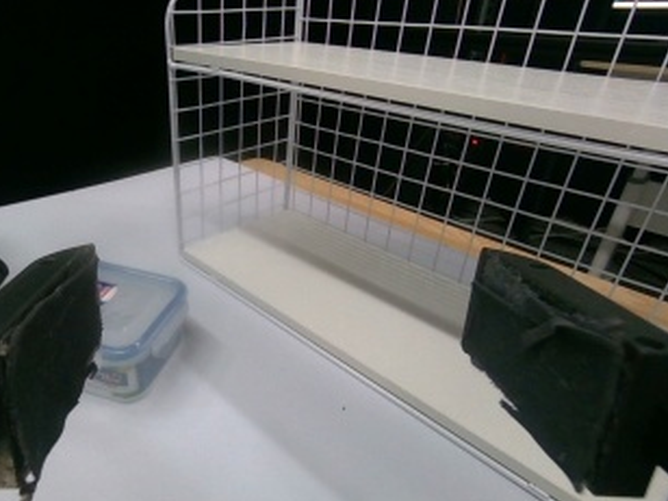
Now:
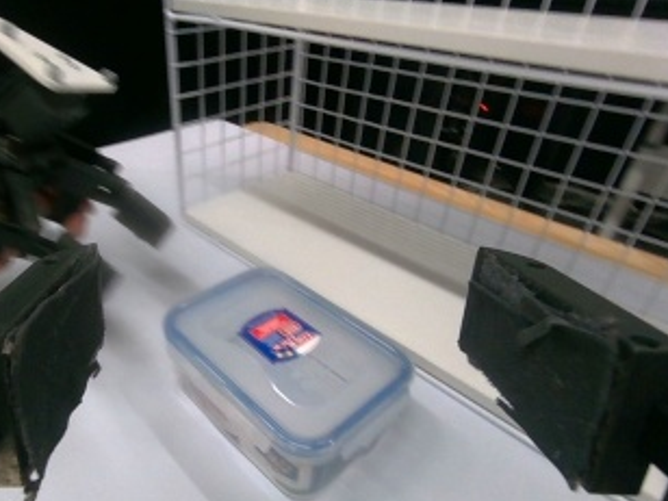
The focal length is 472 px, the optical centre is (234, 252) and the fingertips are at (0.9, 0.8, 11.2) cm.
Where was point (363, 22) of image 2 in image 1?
[353, 79]
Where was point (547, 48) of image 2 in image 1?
[525, 109]
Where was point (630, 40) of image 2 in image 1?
[600, 105]
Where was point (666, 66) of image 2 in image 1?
[634, 131]
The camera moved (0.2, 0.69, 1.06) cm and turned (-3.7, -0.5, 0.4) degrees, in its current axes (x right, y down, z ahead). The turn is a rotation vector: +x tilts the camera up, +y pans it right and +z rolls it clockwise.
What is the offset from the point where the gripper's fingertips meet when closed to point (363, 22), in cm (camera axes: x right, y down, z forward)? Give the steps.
Same point in image 1: (353, 79)
Lens distortion: small
Without the rotation = (353, 79) rotated by (3.7, 0.5, -0.4) degrees = (359, 42)
Parallax in y = 42 − 22 = 20 px
Pixels from centre = 42 − 252 = -210 px
Depth = (focal length × move down − pixels from centre × move ahead) / parallax = (472 × 0.69 − (-210) × 1.06) / 20 = (325.68 − (-222.6)) / 20 = 548.28 / 20 = 27.4 cm
Right of the camera = (x − centre x) × depth / focal length = (363 − 234) × 27.4 / 472 = 7.5 cm
Down from the camera = (y − centre y) × depth / focal length = (22 − 252) × 27.4 / 472 = -13.4 cm
Offset = (right, down, depth) − fingertips = (7.5, -13.4, 27.4) − (0.9, 0.8, 11.2) = (6.6, -14.2, 16.2) cm
Between the fingers? no
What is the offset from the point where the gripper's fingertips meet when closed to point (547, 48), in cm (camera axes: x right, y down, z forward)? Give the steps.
Same point in image 1: (525, 109)
Lens distortion: small
Without the rotation = (525, 109) rotated by (3.7, 0.5, -0.4) degrees = (536, 72)
Parallax in y = 72 − 48 = 24 px
Pixels from centre = 72 − 252 = -180 px
Depth = (focal length × move down − pixels from centre × move ahead) / parallax = (472 × 0.69 − (-180) × 1.06) / 24 = (325.68 − (-190.8)) / 24 = 516.48 / 24 = 21.5 cm
Right of the camera ≈ 14.4 cm
Down from the camera ≈ -9.4 cm
Offset = (right, down, depth) − fingertips = (14.4, -9.4, 21.5) − (0.9, 0.8, 11.2) = (13.5, -10.2, 10.3) cm
Between the fingers? no
